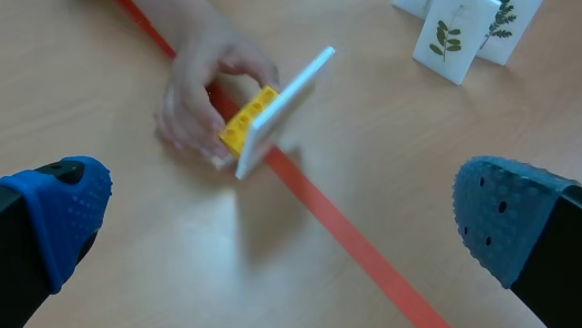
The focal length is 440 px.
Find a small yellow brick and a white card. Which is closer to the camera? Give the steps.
Small yellow brick: pixel (234, 135), depth ≈ 35.1 cm
White card: pixel (461, 13), depth ≈ 42.5 cm
Comparison: 35.1 < 42.5
Answer: small yellow brick
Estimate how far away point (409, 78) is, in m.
0.469
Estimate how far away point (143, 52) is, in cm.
47.8
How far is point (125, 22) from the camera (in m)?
0.512
